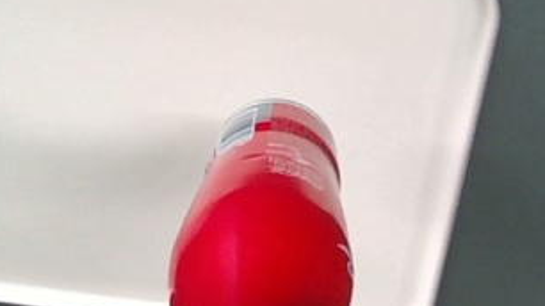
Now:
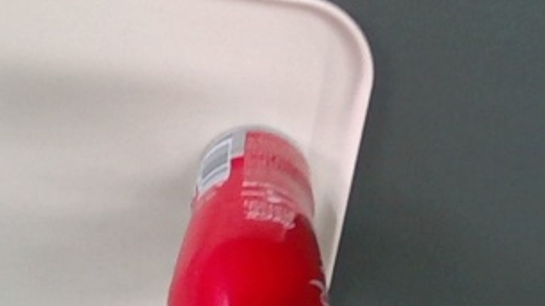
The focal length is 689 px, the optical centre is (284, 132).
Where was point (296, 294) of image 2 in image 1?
moved
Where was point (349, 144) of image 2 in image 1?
[476, 76]
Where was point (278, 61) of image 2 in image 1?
[426, 15]
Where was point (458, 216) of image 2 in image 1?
out of view
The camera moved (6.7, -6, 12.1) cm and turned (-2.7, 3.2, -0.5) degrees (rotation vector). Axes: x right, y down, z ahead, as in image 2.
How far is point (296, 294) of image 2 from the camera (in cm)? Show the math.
In image 1: it moved, so can't triangulate
Depth by eye ≈ 20.0 cm
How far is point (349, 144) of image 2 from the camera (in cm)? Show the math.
In image 1: (476, 76)
Lens distortion: small
Without the rotation = (476, 76) rotated by (2.7, -3.2, 0.5) degrees = (437, 46)
Shift in y = 46 - 144 = -98 px
Pixels from centre = 46 - 132 = -86 px
Depth = (focal length · move down - pixels from centre · move ahead) / shift = (689 · (-6) - (-86) · 12.1) / (-98) = (-4134 - (-1040.6)) / (-98) = -3093.4 / (-98) = 31.6 cm
